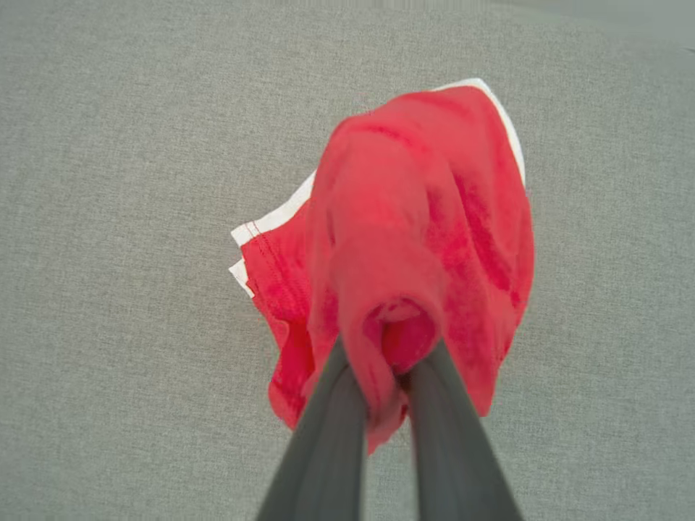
A string stretched from pixel 89,57 to pixel 74,319 would measure 18.2 centimetres.
In this image, the depth of pixel 89,57 is roughly 25.7 centimetres.
The range from the camera to pixel 45,175 is 25.0 centimetres.
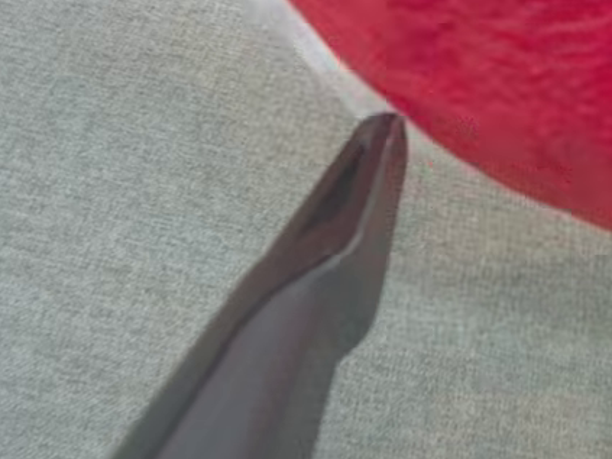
A string stretched from pixel 3,61 to pixel 567,396 would measure 17.0 centimetres.
In this image, the depth of pixel 528,310 is roughly 17.8 centimetres.
The range from the camera to pixel 567,396 is 17.0 centimetres.
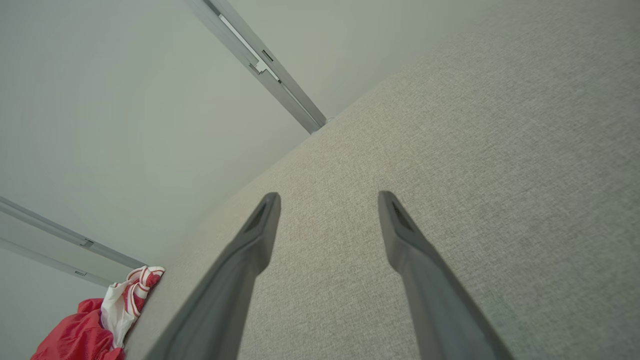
A string stretched from pixel 529,137 to pixel 299,173 would measure 26.0 centimetres.
In this image, the depth of pixel 491,159 is roughly 19.1 centimetres.
The range from the camera to pixel 297,251 is 26.2 centimetres.
